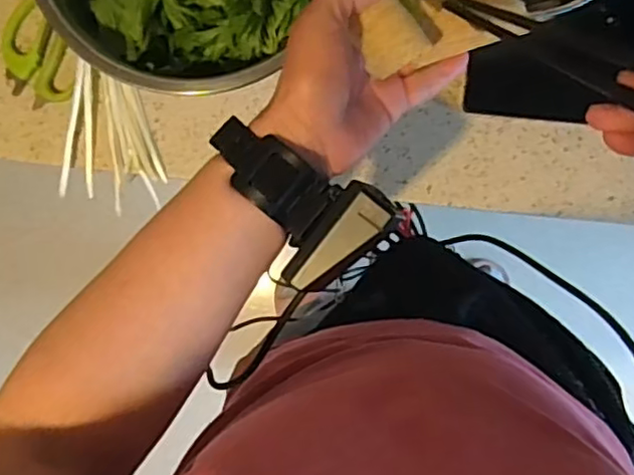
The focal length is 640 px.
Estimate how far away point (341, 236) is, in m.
0.34
